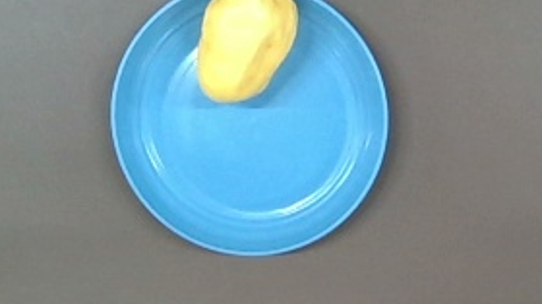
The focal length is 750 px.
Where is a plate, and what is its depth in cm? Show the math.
Pixel: (258, 175)
Endpoints: (111, 118), (388, 118)
Size in the image = 388 - 111 = 277 px
Physical size: about 20.1 cm
Depth = focal length * physical size / size in the image = 750 * 20.1 / 277 = 54.4 cm
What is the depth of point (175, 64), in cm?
54.7
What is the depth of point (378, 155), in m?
0.55
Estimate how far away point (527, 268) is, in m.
0.58
